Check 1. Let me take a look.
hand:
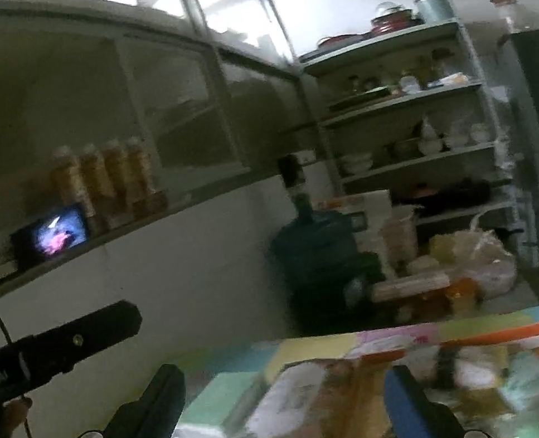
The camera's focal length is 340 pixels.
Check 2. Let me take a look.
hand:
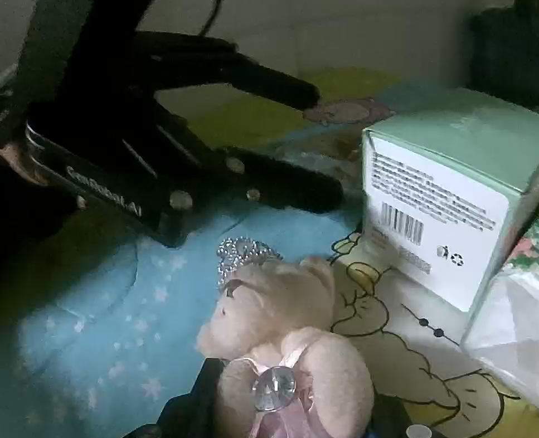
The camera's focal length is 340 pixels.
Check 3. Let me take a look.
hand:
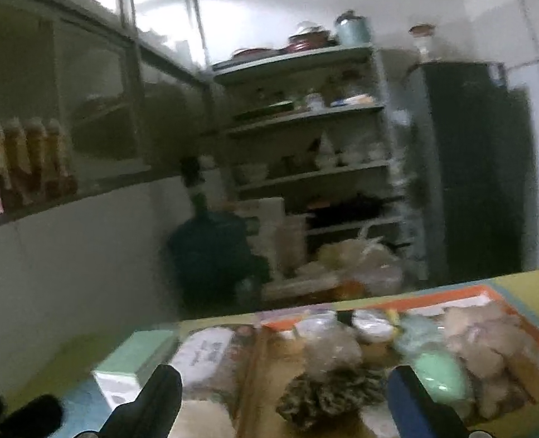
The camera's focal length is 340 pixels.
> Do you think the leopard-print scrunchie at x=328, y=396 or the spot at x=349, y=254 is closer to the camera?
The leopard-print scrunchie at x=328, y=396.
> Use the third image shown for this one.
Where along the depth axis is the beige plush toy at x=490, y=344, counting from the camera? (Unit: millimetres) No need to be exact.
202 mm.
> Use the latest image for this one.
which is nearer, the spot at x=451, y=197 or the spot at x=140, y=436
The spot at x=140, y=436.
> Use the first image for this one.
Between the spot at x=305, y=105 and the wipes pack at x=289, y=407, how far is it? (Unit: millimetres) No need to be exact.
2061 mm.
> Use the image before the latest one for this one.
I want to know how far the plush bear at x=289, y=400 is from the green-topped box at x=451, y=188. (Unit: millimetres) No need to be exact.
83 mm.
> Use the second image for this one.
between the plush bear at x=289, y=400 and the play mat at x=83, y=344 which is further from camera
The play mat.
